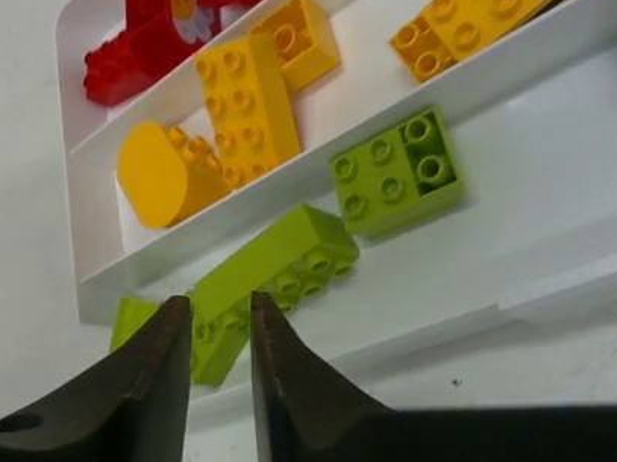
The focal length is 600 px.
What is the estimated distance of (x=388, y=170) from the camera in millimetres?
227

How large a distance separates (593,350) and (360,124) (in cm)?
10.9

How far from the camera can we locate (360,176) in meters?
0.23

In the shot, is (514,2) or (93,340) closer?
(514,2)

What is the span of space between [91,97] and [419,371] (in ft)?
0.82

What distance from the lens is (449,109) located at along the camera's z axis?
0.23 meters

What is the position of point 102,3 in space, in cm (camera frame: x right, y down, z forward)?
(-12.8, -14.2, 36.0)

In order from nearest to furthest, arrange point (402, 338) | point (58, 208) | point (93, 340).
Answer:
point (402, 338) < point (93, 340) < point (58, 208)

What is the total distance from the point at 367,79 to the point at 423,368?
12.3 cm

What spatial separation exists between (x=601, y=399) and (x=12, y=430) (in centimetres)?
18.4

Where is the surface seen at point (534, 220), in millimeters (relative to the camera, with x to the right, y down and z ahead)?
(77, -4, 214)

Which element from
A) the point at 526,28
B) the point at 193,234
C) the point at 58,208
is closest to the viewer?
the point at 526,28

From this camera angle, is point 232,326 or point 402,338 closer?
point 402,338

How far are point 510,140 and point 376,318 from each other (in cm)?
8.3

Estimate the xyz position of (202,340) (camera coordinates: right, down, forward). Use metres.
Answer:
(-0.047, 0.048, 0.259)

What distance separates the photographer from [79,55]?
1.199 feet

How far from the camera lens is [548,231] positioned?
21.1 cm

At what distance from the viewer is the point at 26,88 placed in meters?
0.44

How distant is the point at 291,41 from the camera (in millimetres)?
271

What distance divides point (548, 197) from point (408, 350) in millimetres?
74

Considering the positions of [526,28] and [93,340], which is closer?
[526,28]

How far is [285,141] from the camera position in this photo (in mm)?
259

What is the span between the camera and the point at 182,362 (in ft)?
0.44
